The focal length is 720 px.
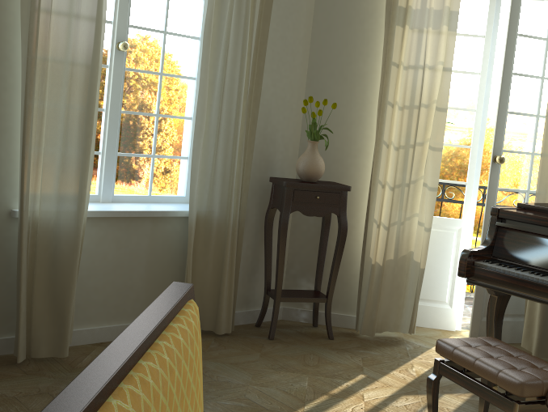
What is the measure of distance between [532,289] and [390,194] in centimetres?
160

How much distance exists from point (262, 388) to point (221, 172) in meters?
1.47

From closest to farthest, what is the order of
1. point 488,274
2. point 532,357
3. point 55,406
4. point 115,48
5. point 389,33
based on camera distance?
point 55,406 < point 532,357 < point 488,274 < point 115,48 < point 389,33

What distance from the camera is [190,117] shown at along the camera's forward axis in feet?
17.0

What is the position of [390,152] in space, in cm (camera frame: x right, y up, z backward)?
(86, 39, -528)

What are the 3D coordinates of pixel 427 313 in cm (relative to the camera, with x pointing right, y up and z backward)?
(124, -86, -585)

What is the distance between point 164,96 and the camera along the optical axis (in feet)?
16.5

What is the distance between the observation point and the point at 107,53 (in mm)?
4698

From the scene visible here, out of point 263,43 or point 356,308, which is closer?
point 263,43

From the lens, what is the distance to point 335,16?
5363 mm

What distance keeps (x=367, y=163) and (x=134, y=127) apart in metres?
1.77

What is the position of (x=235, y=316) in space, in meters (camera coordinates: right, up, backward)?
(-0.28, -0.81, -5.33)

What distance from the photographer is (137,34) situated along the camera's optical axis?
190 inches

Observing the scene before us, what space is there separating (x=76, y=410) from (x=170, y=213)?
3.79 metres

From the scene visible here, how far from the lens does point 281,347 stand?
4.94m

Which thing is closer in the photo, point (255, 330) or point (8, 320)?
point (8, 320)

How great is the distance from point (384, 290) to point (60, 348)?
241cm

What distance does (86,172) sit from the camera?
4098mm

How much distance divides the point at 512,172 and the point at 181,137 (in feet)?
8.24

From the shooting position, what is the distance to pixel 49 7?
3897mm

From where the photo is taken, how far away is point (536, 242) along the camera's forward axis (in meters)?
4.05

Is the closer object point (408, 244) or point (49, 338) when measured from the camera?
point (49, 338)

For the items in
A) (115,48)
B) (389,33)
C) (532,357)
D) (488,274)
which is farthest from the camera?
(389,33)
